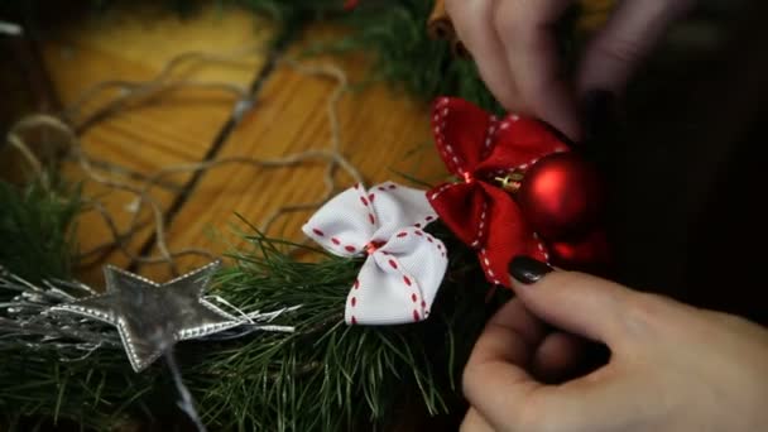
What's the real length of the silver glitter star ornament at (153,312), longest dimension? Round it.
8 centimeters
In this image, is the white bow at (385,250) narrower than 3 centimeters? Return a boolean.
false
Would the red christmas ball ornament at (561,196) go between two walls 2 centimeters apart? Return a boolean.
false
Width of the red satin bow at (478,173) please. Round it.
8 centimeters
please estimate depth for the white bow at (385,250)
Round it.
51 centimeters
